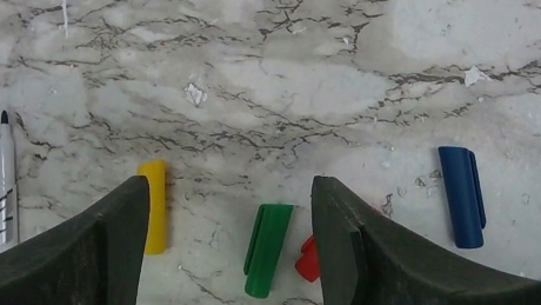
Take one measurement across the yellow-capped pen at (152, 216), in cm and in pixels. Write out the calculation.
True size ≈ 4.1 cm
Endpoints: (151, 161), (153, 253)
Apparent size = √((153 − 151)² + (253 − 161)²) = 92 px
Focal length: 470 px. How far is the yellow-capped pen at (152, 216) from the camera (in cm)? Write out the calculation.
Depth = focal length × true size ÷ apparent size = 470 × 4.1 ÷ 92 = 20.9 cm
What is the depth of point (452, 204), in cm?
18.8
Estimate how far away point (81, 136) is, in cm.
22.3
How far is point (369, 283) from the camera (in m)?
0.085
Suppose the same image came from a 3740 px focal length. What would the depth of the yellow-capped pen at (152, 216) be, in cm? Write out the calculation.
Depth = focal length × true size ÷ apparent size = 3740 × 4.1 ÷ 92 = 166.7 cm
